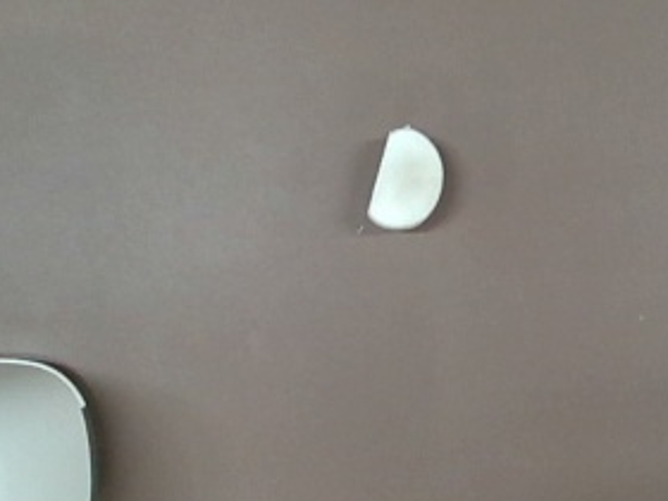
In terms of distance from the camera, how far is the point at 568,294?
0.61m

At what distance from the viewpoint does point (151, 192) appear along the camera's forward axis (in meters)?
0.64

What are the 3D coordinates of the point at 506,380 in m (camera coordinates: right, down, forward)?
(0.117, 0.088, 0.613)

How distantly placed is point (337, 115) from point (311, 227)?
0.251 ft

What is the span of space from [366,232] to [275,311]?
81mm

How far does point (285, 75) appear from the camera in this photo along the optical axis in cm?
63.7

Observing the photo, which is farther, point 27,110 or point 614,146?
point 27,110

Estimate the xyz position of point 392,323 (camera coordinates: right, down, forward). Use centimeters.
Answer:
(4.0, 5.0, 62.3)

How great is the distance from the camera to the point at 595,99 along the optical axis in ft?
2.01

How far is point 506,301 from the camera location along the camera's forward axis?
0.61m

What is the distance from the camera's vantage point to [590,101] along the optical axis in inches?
24.18

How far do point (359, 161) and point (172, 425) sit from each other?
220 millimetres

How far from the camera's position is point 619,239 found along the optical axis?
60.9 centimetres

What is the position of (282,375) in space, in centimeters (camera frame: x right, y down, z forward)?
(-3.4, 8.6, 63.0)

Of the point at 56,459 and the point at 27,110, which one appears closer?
the point at 56,459

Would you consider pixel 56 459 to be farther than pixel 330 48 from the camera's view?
No

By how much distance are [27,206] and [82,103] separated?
0.08 meters

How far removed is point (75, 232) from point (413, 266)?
0.23 metres

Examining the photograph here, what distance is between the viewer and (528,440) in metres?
0.61

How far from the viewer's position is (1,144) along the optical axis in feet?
2.15

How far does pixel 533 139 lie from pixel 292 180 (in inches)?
6.42
